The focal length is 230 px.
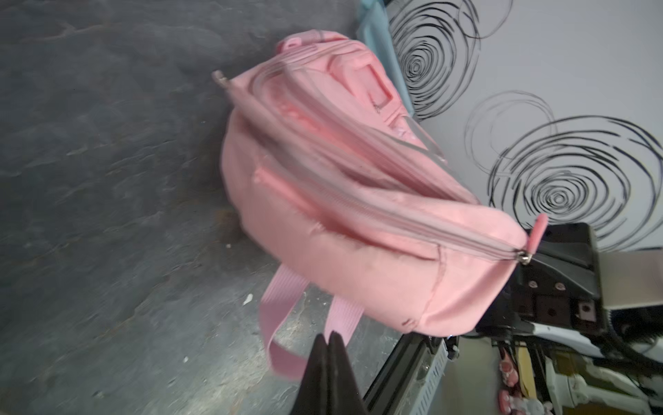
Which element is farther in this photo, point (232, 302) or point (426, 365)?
point (426, 365)

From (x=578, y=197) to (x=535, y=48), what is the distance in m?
0.343

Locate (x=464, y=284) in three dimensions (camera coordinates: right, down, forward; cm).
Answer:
(9.0, 4.6, 15.4)

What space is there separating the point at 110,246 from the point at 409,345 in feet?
1.412

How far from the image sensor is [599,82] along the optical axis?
489mm

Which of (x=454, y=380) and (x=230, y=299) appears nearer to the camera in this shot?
(x=230, y=299)

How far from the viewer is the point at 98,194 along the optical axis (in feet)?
0.570

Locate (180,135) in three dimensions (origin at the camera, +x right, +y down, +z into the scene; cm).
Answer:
(-14.3, -6.7, 22.2)

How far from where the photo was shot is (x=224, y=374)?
20.5cm

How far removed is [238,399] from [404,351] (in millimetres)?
287

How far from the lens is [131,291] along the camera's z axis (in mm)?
175

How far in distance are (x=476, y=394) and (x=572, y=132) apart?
61.3 centimetres

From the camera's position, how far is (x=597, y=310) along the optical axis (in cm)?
21.6

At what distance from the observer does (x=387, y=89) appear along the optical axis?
38.7 centimetres

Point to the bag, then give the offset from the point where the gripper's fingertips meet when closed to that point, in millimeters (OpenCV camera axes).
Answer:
(359,251), offset (19, -28, 44)

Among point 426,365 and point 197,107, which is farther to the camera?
point 426,365

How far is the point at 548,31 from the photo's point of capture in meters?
0.518

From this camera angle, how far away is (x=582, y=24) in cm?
48.7
